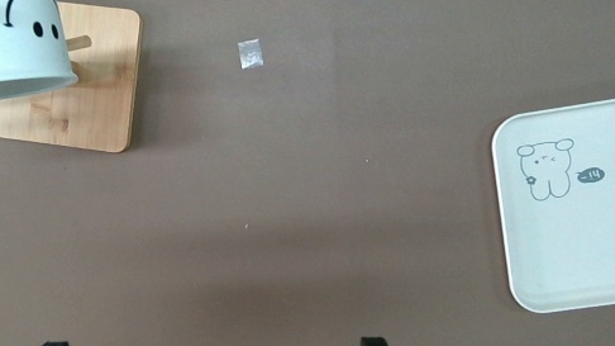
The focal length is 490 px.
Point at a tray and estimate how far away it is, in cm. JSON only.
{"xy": [572, 165], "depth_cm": 52.5}
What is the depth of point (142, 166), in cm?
56.5
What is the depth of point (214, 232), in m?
0.56
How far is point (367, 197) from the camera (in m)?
0.55
